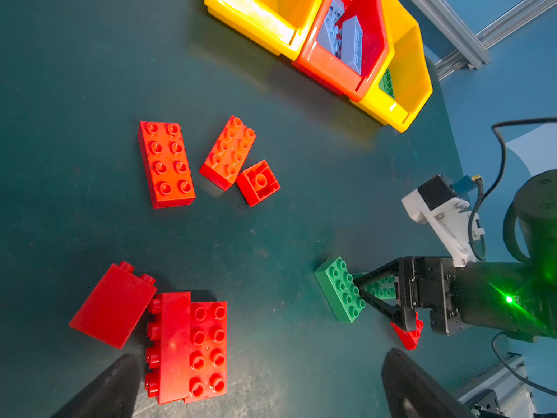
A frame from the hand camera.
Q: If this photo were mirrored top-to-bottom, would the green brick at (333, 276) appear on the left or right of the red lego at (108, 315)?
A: right
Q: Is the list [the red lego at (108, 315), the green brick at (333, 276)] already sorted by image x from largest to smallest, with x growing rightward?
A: no
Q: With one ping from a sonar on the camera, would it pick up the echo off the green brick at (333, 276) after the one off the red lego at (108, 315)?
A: yes
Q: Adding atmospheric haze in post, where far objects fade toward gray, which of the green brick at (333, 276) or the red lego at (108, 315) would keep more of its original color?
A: the red lego
